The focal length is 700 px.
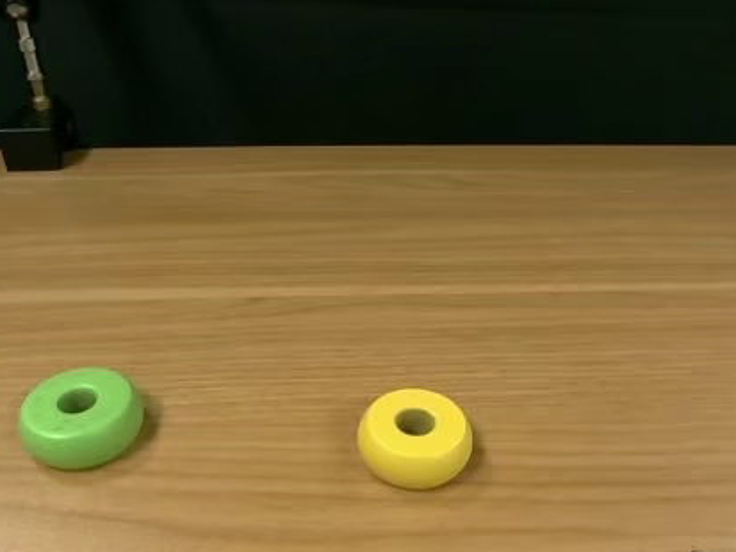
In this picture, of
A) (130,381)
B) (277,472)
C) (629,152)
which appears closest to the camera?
(277,472)

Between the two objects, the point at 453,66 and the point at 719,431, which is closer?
the point at 719,431

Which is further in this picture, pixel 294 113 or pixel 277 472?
pixel 294 113

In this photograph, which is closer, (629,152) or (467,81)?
(629,152)

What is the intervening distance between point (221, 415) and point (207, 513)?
0.192 feet

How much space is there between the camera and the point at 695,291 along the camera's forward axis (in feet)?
1.408

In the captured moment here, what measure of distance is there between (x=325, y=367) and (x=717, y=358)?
0.683 ft

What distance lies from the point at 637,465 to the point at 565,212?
249 mm

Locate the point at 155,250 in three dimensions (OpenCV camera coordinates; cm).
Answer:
(-14.0, -1.7, 45.5)

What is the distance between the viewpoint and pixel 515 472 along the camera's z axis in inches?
11.72

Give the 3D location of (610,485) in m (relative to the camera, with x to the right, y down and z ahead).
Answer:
(0.104, 0.090, 0.293)

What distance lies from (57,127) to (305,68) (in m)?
0.244

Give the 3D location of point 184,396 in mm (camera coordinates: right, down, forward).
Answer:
(-91, 59, 334)

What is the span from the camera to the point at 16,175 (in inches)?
21.75

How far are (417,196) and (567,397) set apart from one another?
235mm

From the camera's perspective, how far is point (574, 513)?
0.279 metres

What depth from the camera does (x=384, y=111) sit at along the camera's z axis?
71.1 centimetres

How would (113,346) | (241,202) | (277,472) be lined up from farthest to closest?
(241,202)
(113,346)
(277,472)

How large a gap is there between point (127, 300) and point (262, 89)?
361 millimetres

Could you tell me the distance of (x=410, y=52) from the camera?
0.685m

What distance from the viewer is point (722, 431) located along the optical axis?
323mm

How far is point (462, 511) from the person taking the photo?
278 mm

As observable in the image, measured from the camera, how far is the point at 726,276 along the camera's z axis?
44.5cm
